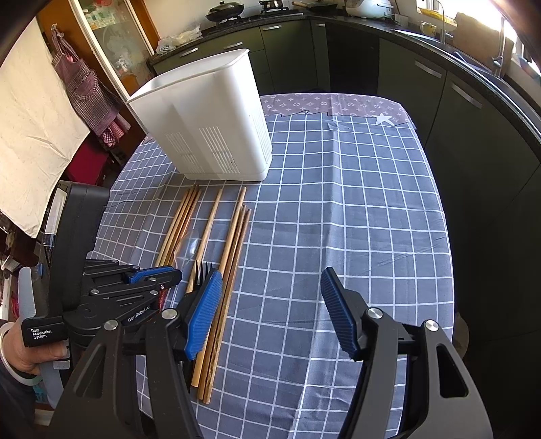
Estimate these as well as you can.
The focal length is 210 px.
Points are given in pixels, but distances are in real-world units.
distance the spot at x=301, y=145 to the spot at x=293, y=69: 64.1 in
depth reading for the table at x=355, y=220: 8.4 in
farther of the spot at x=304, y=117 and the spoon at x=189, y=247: the spot at x=304, y=117
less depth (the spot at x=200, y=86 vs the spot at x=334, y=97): the spot at x=200, y=86
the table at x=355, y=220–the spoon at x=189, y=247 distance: 7.7 in
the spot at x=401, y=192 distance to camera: 8.5 in
